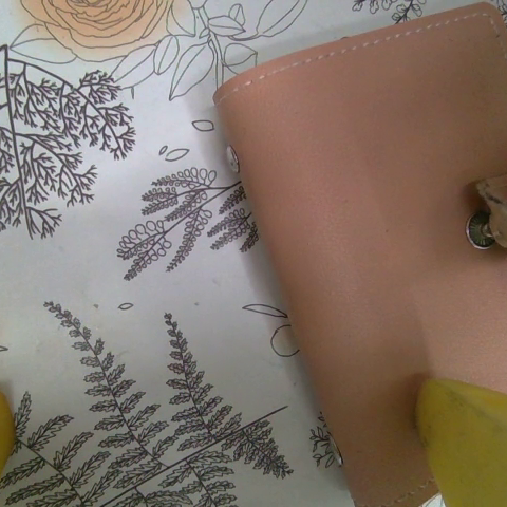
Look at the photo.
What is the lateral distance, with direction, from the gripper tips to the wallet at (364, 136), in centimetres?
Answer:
Right: 3.4 cm
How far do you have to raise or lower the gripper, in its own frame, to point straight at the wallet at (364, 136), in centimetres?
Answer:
Up: 5.6 cm
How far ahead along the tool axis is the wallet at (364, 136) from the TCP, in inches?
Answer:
Around 1.0 in
